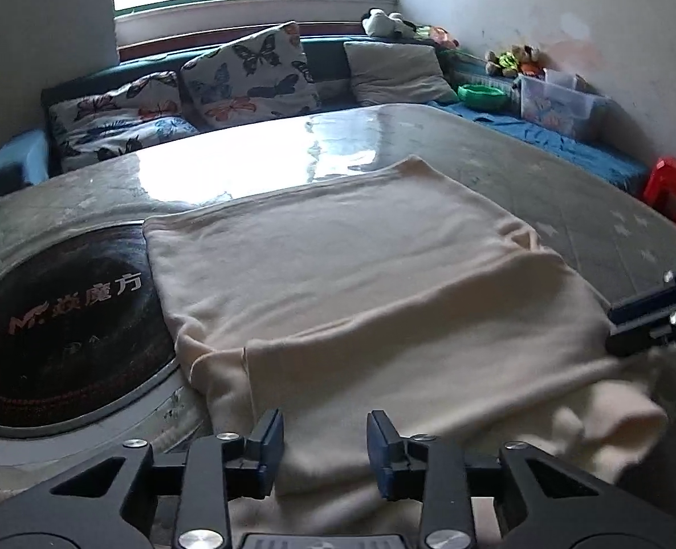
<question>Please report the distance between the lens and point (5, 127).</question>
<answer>142.4 centimetres.</answer>
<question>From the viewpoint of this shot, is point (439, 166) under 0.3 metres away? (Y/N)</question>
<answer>N.</answer>
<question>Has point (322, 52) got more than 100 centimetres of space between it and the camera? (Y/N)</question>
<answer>Y.</answer>
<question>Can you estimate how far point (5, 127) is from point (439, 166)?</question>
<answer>201.5 centimetres.</answer>
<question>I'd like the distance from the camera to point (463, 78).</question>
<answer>230.0 centimetres.</answer>
